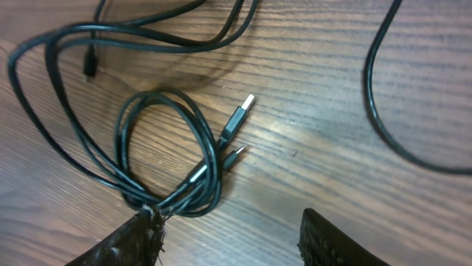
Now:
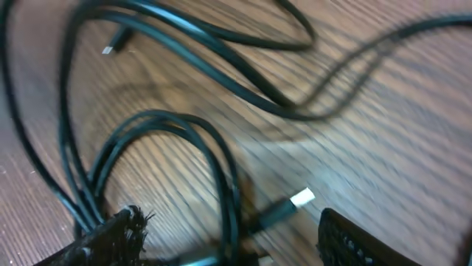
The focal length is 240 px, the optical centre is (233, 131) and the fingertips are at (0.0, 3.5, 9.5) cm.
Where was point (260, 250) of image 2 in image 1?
[236, 148]
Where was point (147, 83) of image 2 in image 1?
[122, 86]
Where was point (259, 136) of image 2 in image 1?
[208, 79]
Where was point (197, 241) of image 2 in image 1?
[197, 164]
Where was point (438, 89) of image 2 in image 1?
out of view
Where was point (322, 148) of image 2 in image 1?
[252, 65]
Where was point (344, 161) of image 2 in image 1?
[269, 65]
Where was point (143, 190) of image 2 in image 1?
[154, 155]
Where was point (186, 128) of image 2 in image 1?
[159, 100]
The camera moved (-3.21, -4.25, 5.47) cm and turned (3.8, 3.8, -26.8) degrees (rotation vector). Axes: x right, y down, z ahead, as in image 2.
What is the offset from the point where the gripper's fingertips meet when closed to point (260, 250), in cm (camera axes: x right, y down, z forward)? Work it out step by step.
Match in image 1: (236, 148)
Lens distortion: small
Without the rotation = (236, 148) rotated by (-3.8, -3.8, 26.8) degrees = (209, 159)
Shift in y = 159 - 250 = -91 px
Pixels from centre = 159 - 131 = 28 px
Depth = (focal length * move down - pixels from centre * move ahead) / shift = (240 * (-4.25) - 28 * 5.47) / (-91) = (-1020 - 153.16) / (-91) = -1173.16 / (-91) = 12.9 cm
Right of the camera = (x - centre x) * depth / focal length = (260 - 233) * 12.9 / 240 = 1.5 cm
Down from the camera = (y - centre y) * depth / focal length = (250 - 131) * 12.9 / 240 = 6.4 cm
From the fingertips = (right, down, depth) - fingertips = (1.5, 6.4, 12.9) - (0.0, 3.5, 9.5) = (1.5, 2.9, 3.4) cm
Between the fingers? no
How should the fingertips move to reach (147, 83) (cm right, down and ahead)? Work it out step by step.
Match in image 1: (122, 86)
Lens distortion: small
Without the rotation = (122, 86) rotated by (-3.8, -3.8, 26.8) degrees = (134, 51)
Shift in y = 51 - 83 = -32 px
Pixels from centre = 51 - 131 = -80 px
Depth = (focal length * move down - pixels from centre * move ahead) / shift = (240 * (-4.25) - (-80) * 5.47) / (-32) = (-1020 - (-437.6)) / (-32) = -582.4 / (-32) = 18.2 cm
Right of the camera = (x - centre x) * depth / focal length = (147 - 233) * 18.2 / 240 = -6.5 cm
Down from the camera = (y - centre y) * depth / focal length = (83 - 131) * 18.2 / 240 = -3.6 cm
From the fingertips = (right, down, depth) - fingertips = (-6.5, -3.6, 18.2) - (0.0, 3.5, 9.5) = (-6.5, -7.1, 8.7) cm
Between the fingers? no
